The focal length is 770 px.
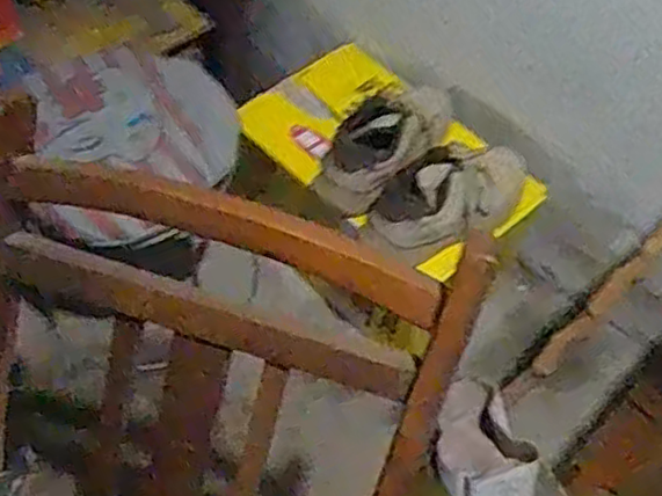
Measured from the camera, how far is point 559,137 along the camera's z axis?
1.173 m

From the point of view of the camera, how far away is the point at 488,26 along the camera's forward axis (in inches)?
40.02

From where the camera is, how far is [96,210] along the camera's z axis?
0.474 metres

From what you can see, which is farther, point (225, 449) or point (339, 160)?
point (339, 160)

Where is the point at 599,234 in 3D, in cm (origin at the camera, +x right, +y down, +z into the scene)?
(42.0, -2.1, 121.6)

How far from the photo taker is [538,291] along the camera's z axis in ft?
4.062

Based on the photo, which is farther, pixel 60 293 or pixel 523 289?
pixel 523 289

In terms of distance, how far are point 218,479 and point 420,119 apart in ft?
2.118

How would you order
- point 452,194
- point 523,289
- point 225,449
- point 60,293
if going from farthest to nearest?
point 523,289, point 452,194, point 225,449, point 60,293

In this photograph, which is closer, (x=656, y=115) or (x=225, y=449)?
(x=225, y=449)

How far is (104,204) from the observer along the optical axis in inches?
18.65

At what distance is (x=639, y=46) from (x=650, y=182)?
20.7cm

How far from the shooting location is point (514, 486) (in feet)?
3.001

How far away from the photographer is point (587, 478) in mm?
1042

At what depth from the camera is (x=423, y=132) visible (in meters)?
1.072

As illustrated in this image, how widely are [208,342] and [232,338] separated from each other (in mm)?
17

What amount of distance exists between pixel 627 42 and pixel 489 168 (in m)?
0.263

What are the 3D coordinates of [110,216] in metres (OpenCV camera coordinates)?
(-0.137, -0.020, 0.476)

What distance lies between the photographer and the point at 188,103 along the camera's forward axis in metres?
1.034

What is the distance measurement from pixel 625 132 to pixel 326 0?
488 millimetres

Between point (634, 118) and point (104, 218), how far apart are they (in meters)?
0.889

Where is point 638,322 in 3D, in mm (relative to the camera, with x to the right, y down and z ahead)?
(435, 106, 1105)

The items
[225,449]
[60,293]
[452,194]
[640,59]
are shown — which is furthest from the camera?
[640,59]
